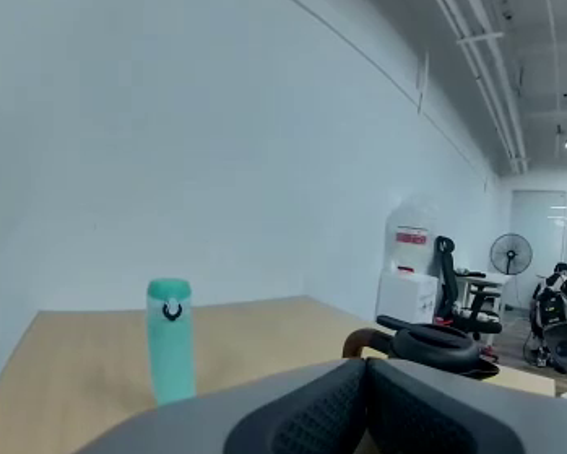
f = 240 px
### How far does the teal bottle at pixel (169, 342) lie from the point of view of this shot (meters)?
Approximately 0.34 m.

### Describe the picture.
A gripper's dark fingers reach over a light wooden table holding an upright teal bottle and a black object, with a water dispenser, an office chair and a fan along a white wall in the background.

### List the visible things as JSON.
["teal bottle", "wooden table", "black gripper fingers", "black object with a brown curved part", "water dispenser", "office chair", "standing fan", "white wall", "ceiling pipes"]

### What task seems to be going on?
A gripper seems to be working at a tabletop, perhaps about to pick something up.

### What's the distance from my viewpoint to pixel (324, 49) (meters)?
Approximately 1.18 m.

